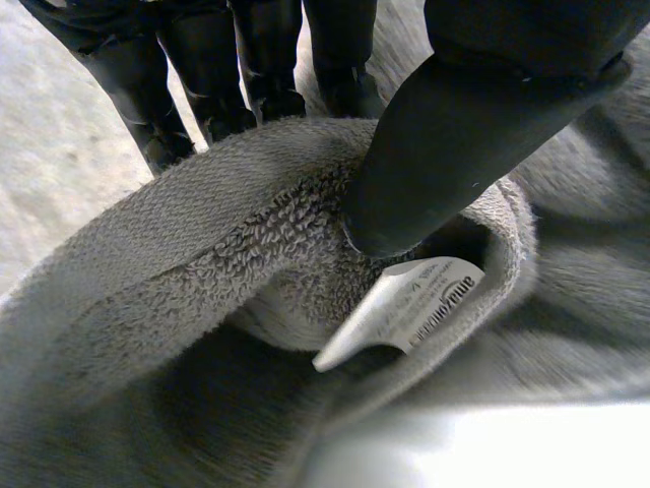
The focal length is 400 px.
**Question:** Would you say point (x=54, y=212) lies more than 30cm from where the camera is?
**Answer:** yes

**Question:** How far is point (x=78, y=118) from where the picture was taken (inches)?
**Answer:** 22.3in from the camera.

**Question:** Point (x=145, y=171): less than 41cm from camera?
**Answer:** no

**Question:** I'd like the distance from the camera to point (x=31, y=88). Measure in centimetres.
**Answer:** Approximately 52.9cm.

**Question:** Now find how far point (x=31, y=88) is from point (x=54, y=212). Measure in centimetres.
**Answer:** 16.7cm or so.

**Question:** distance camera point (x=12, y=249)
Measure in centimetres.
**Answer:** I'd estimate 53.3cm.

